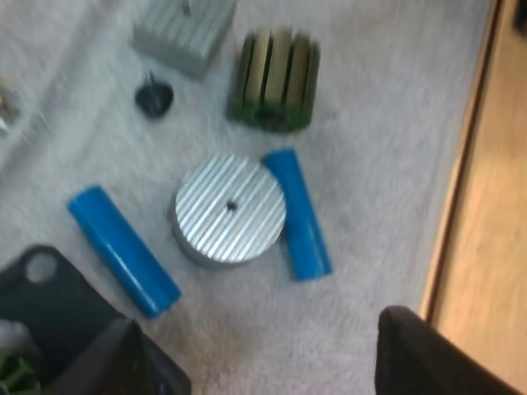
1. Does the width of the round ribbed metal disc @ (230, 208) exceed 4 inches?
No.
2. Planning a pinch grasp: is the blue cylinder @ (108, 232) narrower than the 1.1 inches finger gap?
Yes.
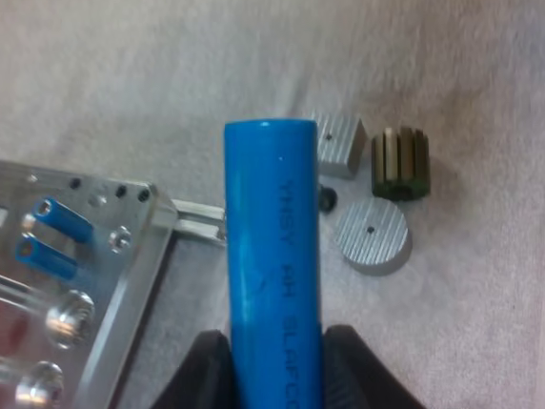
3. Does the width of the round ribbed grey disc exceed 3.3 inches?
No.
